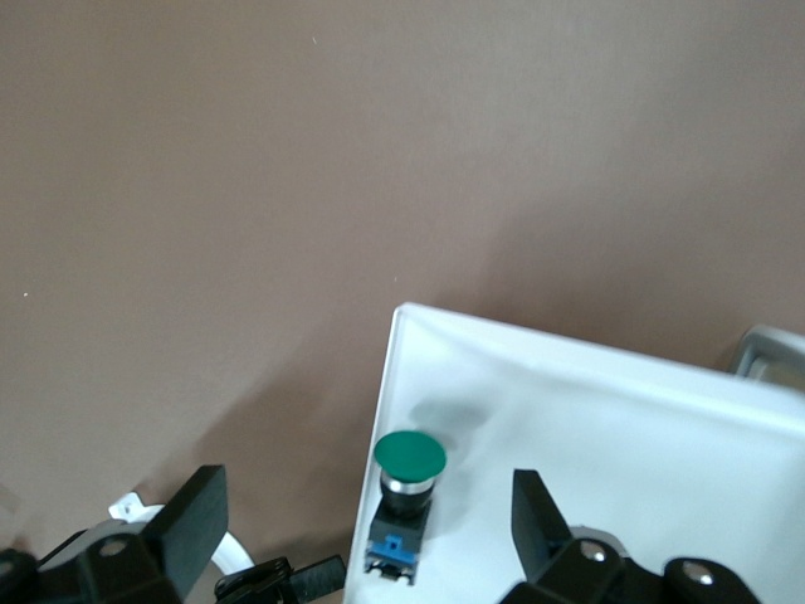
[request] How much farther forward along the tool axis is the green button at [411, 456] than the fingertips? Report lengths in millimeters.
[reply] 94 millimeters or so.
[request] Does the end effector need a leftward or rightward shift to align with the green button at [411, 456]?
[reply] Hmm, right.
